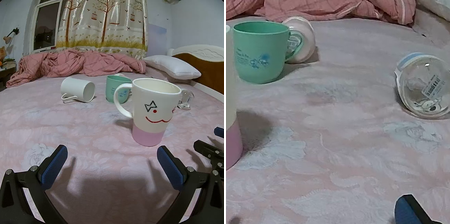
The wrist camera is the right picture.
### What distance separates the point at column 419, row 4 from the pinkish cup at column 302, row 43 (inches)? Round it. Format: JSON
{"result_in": 38}

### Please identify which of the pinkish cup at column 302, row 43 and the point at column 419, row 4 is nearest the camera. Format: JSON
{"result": "pinkish cup at column 302, row 43"}

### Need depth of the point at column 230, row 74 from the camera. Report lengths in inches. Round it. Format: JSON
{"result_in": 6}

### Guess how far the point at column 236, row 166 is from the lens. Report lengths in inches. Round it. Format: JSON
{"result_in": 7}

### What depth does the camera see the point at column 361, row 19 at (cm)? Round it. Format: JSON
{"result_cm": 109}

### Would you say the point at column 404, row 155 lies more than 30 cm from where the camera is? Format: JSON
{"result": false}

